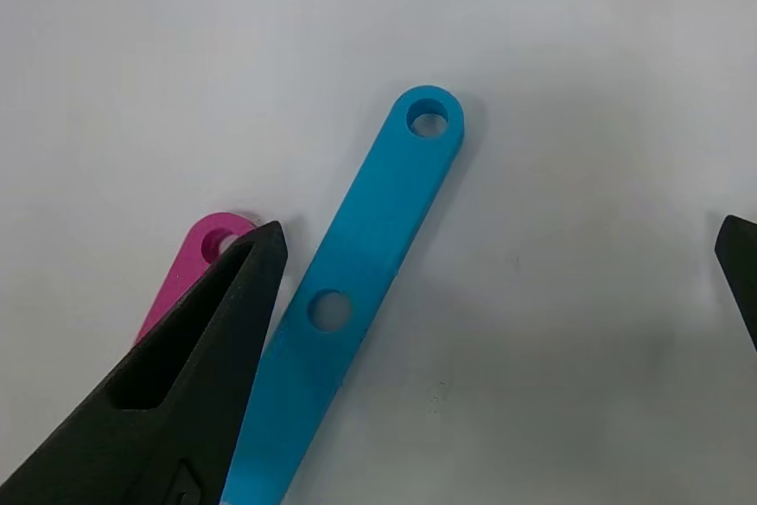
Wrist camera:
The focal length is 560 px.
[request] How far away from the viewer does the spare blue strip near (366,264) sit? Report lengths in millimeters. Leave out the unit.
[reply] 132
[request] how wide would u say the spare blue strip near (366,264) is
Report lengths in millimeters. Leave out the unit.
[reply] 19
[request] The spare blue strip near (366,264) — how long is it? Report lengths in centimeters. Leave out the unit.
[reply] 10.6
